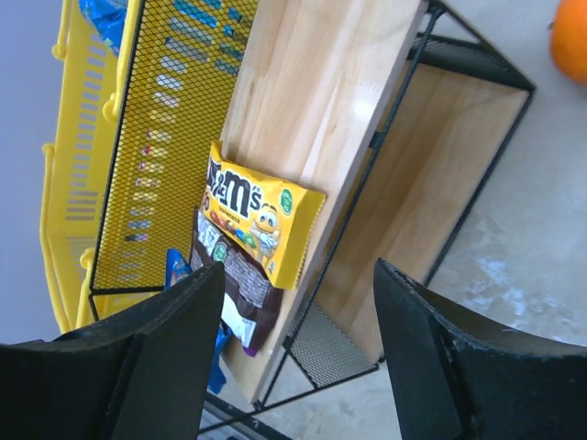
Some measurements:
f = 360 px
Prompt: Would the orange at 570,27 be on the right or left hand side of a person looking over the camera's shoulder?
Response: Right

Prompt: Should someone who says the orange at 570,27 appears left of the gripper in the wrist camera view be corrected?
Response: Yes

Prompt: Which half of the photo could you skip when looking for the part of the blue candy bag at 178,269, right or left?
Response: Right

